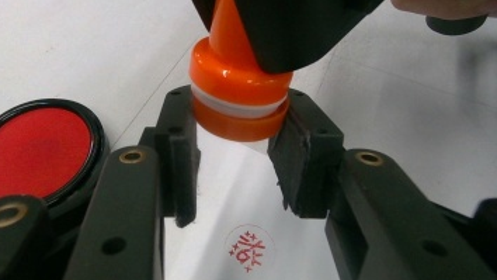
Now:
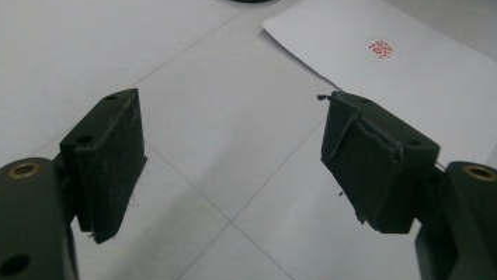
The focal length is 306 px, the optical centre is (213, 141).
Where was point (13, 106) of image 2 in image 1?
out of view
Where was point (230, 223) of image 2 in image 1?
out of view
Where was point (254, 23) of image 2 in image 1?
hidden
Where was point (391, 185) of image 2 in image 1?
on the gripper
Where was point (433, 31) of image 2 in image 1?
hidden
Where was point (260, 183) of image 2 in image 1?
out of view
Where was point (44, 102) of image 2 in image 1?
out of view
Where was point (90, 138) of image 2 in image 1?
on the gripper
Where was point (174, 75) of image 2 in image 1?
out of view
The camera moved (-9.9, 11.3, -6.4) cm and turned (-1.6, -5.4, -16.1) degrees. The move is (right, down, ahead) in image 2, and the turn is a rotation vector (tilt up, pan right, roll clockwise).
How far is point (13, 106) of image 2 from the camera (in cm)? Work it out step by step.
Match in image 1: out of view, so can't triangulate
Depth by eye ≈ 16.1 cm
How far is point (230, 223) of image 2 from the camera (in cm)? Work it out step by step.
Match in image 1: out of view, so can't triangulate
Depth by eye ≈ 13.9 cm
